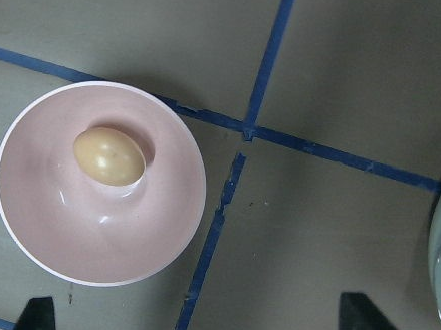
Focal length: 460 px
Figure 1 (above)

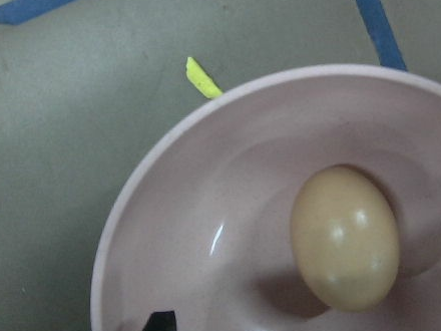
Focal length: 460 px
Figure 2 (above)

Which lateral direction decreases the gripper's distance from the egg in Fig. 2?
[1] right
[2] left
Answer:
1
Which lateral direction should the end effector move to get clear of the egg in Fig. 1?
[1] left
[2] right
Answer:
2
